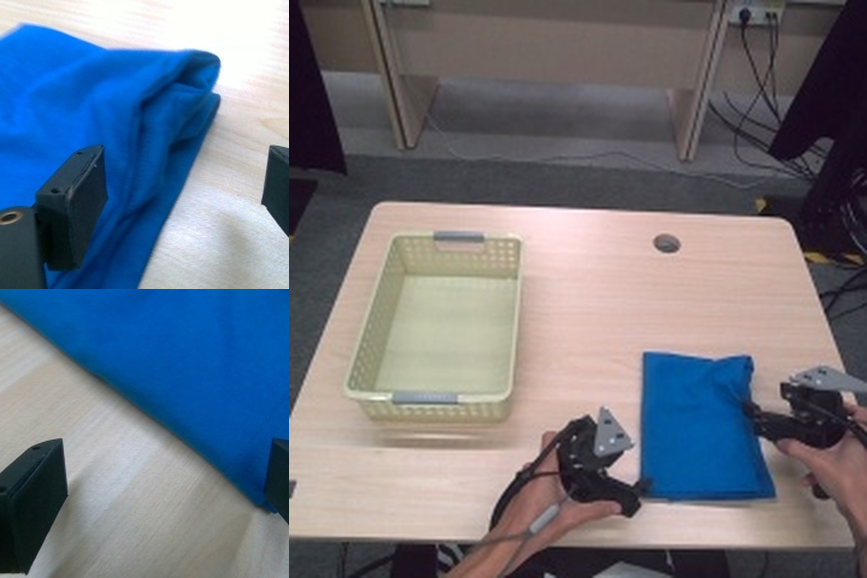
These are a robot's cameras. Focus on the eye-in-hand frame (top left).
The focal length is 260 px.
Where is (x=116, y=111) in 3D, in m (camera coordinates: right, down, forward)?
(-0.012, -0.014, 0.113)

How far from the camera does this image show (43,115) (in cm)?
15.1

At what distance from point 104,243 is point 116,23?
178 mm

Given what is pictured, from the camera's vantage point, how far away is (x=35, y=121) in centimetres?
14.8

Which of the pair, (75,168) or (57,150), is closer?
(75,168)

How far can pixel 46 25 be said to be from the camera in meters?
0.22

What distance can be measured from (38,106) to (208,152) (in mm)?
102

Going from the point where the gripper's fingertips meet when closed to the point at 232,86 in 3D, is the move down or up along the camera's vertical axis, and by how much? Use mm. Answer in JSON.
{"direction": "up", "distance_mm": 46}

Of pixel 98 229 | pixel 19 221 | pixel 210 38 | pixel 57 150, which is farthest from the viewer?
pixel 210 38

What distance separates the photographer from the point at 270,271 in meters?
0.11

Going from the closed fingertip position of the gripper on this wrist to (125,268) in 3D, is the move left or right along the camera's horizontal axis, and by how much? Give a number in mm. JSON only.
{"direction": "left", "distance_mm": 24}

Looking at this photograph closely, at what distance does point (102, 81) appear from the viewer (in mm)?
148

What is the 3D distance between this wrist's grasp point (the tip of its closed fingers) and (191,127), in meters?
0.04

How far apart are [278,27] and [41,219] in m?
0.23

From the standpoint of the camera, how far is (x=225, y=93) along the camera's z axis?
17.0 centimetres

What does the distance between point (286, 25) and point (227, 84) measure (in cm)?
8.8

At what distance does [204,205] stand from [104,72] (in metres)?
0.09

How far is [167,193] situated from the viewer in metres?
0.13

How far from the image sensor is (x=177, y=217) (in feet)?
0.42

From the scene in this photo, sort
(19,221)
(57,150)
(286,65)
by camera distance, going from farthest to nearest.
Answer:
(286,65), (57,150), (19,221)

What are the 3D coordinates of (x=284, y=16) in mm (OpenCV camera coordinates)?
(119, -109, 214)

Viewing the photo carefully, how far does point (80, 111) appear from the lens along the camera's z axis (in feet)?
0.48

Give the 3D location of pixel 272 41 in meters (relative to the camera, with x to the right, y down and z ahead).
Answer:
(0.099, -0.080, 0.196)

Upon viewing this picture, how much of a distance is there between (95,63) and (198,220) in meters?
0.10

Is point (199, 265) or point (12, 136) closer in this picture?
point (199, 265)

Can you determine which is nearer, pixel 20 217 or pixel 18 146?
pixel 20 217

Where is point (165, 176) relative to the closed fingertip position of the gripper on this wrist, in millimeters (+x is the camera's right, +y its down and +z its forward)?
(-5, 10, 27)
